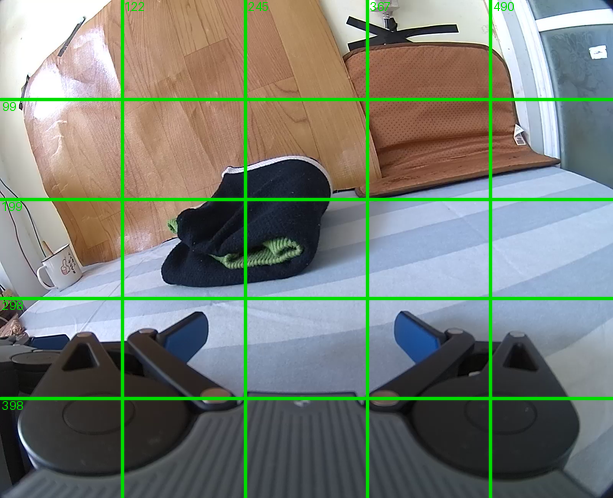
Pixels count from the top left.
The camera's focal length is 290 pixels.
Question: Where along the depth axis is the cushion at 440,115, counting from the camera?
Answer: 396 millimeters

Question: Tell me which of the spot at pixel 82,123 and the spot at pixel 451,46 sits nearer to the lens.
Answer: The spot at pixel 451,46

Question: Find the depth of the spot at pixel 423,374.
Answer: 63 millimeters

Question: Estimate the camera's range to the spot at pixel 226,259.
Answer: 281 millimeters

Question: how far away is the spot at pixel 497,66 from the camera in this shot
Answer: 348 millimeters

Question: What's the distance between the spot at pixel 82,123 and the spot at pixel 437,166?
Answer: 719 millimeters

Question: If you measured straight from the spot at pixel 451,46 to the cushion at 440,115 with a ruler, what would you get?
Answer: 138 millimeters

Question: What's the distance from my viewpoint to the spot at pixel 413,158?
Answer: 420 millimeters

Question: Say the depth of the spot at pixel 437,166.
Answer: 393 millimeters

